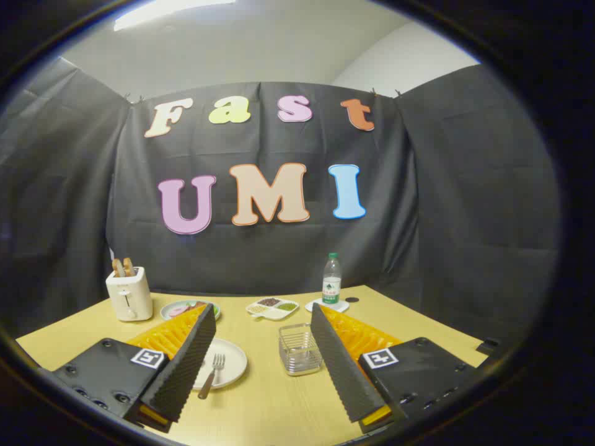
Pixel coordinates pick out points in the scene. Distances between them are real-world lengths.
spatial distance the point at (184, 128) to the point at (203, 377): 122.6 cm
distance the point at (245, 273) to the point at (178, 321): 85.1 cm
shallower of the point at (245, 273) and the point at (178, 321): the point at (178, 321)
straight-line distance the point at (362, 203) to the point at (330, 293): 55.3 cm
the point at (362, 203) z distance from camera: 99.0 cm
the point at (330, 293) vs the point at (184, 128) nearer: the point at (330, 293)
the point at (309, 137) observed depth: 96.2 cm
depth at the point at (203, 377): 25.8 cm
